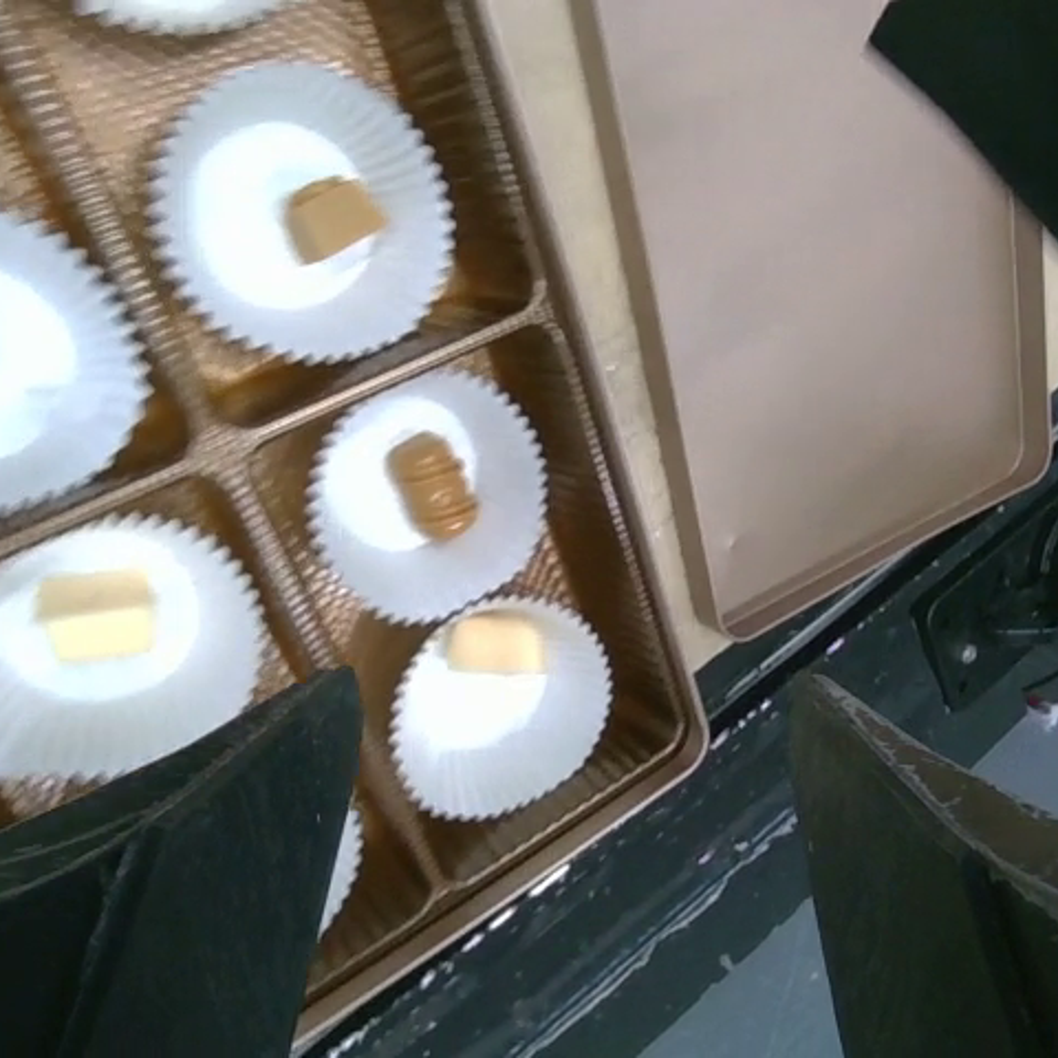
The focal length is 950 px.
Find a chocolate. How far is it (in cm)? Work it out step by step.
Position in the image: (422, 461)
Edges: (410, 436), (457, 536)
Size in pixels = √((457 - 410)² + (536 - 436)²) = 110 px
Real size ≈ 3.4 cm
Depth = focal length · real size / size in pixels = 950 · 3.4 / 110 = 29.4 cm
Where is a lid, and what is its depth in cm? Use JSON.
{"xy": [829, 241], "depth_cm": 36.8}
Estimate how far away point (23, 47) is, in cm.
19.0
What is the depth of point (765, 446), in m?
0.378
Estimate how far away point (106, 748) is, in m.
0.249
